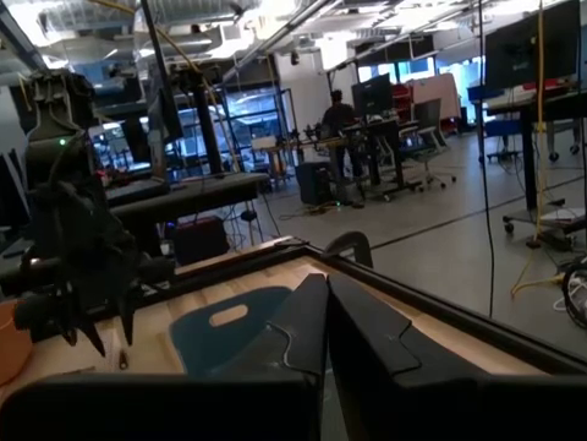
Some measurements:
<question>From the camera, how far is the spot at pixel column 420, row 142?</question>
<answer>5.2 m</answer>
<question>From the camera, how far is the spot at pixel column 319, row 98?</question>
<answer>5.7 m</answer>
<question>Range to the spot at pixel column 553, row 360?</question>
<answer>0.4 m</answer>
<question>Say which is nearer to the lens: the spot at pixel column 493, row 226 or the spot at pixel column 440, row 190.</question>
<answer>the spot at pixel column 493, row 226</answer>
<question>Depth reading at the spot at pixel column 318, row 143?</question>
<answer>5.2 m</answer>
